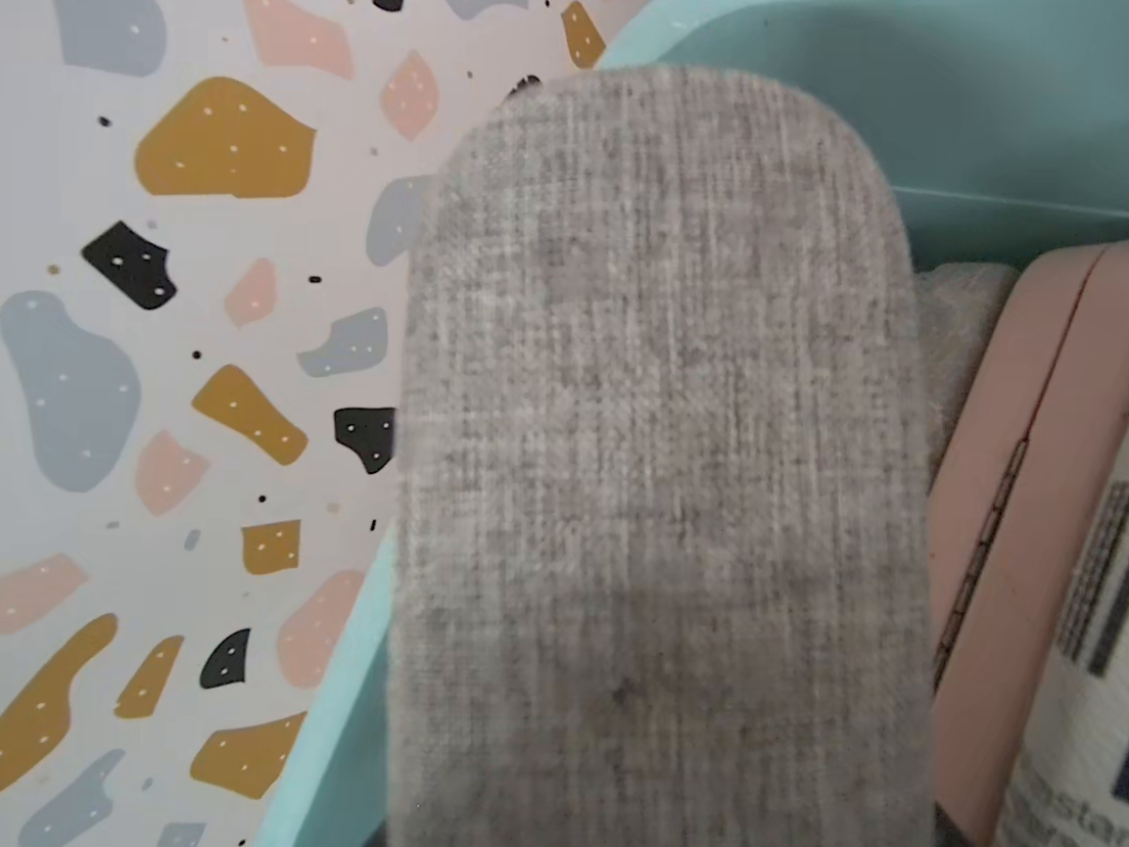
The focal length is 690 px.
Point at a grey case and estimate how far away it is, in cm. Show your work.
Position in the image: (663, 542)
Edge pixels: (397, 546), (927, 546)
Size in the image = 927 − 397 = 530 px
Physical size ≈ 5.5 cm
Distance from the camera = focal length × physical size ÷ size in the image = 690 × 5.5 ÷ 530 = 7.2 cm
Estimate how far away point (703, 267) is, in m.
0.073
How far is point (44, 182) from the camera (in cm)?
21.4
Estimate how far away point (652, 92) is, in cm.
7.6
